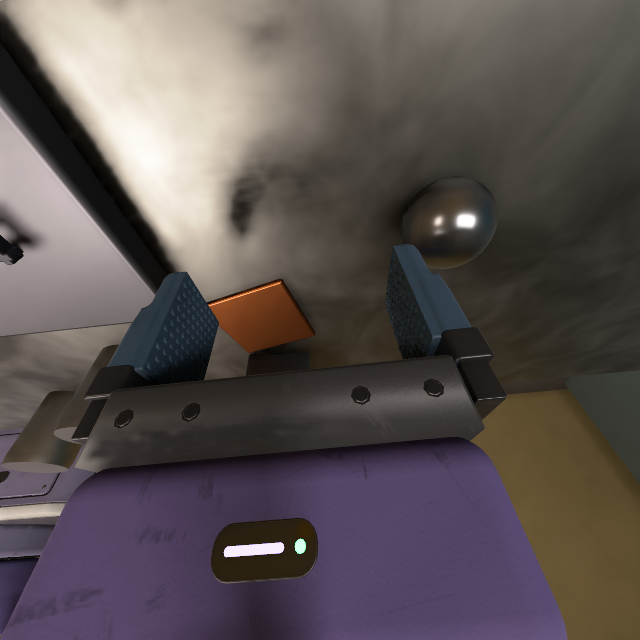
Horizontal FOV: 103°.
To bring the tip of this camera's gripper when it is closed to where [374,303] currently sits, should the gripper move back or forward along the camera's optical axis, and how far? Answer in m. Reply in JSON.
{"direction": "forward", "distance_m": 0.077}

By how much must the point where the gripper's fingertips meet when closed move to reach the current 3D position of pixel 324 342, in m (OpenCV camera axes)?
(0.017, 0.038, 0.114)

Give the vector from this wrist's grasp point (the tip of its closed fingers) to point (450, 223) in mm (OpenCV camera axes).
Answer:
(71, -27, -17)

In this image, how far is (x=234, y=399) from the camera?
6.5cm

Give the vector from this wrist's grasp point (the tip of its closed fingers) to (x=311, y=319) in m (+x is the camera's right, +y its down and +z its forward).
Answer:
(0.005, 0.016, 0.088)

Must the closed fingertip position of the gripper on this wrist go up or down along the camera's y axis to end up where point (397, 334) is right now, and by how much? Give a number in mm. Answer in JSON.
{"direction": "down", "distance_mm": 23}

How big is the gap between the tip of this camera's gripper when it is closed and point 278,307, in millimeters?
70

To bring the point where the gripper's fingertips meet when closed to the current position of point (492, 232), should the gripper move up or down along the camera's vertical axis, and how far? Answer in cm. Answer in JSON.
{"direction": "up", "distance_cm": 2.5}

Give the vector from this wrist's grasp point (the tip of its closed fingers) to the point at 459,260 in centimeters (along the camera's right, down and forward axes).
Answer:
(8.1, -1.3, -0.6)

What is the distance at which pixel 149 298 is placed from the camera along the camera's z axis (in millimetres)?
162

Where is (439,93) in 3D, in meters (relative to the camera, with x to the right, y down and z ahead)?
(0.052, -0.098, 0.109)

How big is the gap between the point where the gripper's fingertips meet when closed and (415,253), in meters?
0.06

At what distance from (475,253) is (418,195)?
0.04 m

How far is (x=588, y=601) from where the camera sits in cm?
165.4

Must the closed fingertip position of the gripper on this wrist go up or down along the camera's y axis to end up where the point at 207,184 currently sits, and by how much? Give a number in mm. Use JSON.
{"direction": "up", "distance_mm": 54}

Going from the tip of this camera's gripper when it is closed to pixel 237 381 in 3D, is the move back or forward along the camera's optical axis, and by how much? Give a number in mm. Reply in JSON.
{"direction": "back", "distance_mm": 61}

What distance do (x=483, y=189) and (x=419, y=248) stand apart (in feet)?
0.12

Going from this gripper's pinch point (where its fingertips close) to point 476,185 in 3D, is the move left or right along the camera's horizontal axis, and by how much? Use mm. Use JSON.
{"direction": "right", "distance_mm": 83}

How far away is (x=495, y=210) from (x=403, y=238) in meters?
0.04

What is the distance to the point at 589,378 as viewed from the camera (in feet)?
7.08
